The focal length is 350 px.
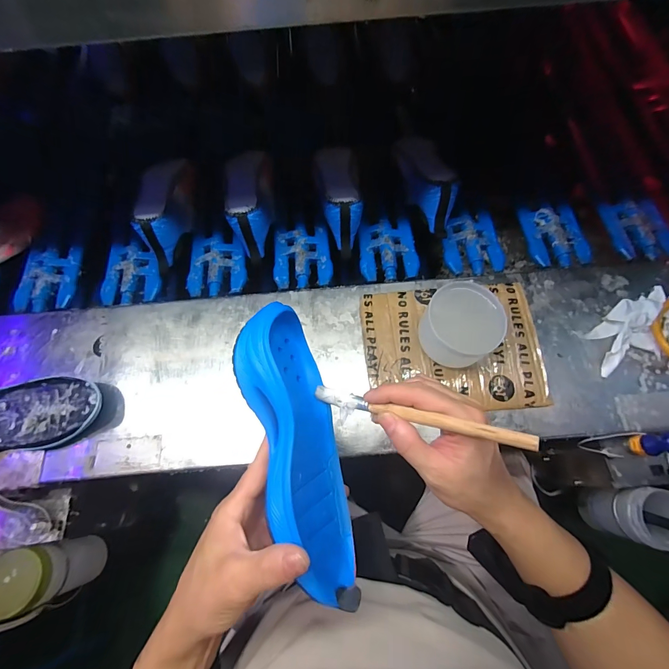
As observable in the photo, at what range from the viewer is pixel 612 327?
48.1 centimetres

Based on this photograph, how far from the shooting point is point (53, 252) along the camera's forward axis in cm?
61.7

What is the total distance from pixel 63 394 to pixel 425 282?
20.90 inches

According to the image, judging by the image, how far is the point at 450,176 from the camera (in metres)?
0.508

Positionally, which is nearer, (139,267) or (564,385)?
(564,385)

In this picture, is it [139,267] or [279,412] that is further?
[139,267]

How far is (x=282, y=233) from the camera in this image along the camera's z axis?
60.4cm

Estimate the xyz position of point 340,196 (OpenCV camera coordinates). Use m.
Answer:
(0.009, -0.209, 0.526)

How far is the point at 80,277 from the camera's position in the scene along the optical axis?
0.607 meters

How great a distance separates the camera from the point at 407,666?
25.9 cm

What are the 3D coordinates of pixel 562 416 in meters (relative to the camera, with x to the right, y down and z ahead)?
(0.296, 0.106, 0.448)

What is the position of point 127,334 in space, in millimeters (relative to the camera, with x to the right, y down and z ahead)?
(-304, 0, 514)

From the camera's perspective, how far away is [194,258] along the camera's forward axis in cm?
60.0

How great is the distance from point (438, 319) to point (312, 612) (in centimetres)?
32.8

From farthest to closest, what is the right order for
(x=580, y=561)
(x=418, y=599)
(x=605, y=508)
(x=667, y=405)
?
(x=605, y=508) > (x=667, y=405) > (x=418, y=599) > (x=580, y=561)

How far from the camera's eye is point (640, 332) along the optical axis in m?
0.477

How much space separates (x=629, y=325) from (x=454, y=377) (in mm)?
257

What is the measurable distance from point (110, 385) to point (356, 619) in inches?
16.14

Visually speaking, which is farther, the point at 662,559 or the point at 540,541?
the point at 662,559

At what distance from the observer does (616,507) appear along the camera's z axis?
48.8 centimetres

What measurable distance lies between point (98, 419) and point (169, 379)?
10.0 cm

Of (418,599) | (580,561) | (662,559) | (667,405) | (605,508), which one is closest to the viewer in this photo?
(580,561)

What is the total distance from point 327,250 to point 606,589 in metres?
0.523
